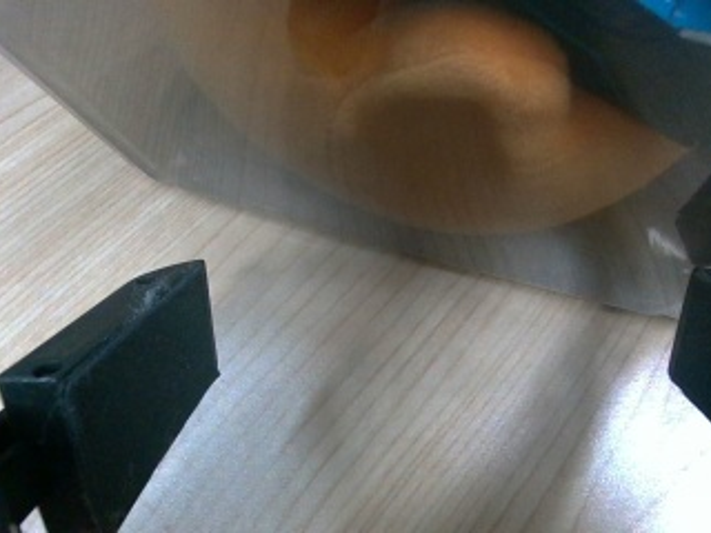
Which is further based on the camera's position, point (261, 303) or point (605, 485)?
point (261, 303)

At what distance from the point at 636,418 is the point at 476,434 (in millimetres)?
39

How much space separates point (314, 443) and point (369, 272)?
0.155 ft

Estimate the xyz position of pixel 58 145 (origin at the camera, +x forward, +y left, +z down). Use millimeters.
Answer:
(170, 99, -41)

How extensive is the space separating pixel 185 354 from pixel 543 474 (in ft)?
0.279

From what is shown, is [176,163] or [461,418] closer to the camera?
[461,418]

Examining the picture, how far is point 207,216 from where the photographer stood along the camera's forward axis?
15.1 cm

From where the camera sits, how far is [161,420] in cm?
7.5

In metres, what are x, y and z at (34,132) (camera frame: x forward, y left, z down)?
(0.174, 0.109, -0.046)

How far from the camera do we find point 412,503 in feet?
0.366

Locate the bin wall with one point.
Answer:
[263,167]

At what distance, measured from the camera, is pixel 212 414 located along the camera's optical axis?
12.6 centimetres

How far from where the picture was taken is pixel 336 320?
132 millimetres

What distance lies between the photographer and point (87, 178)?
0.163 m

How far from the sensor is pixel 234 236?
0.147 meters

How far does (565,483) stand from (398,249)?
7.2 cm

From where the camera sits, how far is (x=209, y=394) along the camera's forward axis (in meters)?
0.128

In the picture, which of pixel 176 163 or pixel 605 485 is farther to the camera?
pixel 176 163
